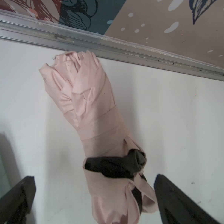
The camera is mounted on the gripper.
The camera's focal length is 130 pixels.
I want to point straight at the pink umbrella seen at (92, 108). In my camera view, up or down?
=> up
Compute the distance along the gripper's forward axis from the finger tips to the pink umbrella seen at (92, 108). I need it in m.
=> 0.040 m
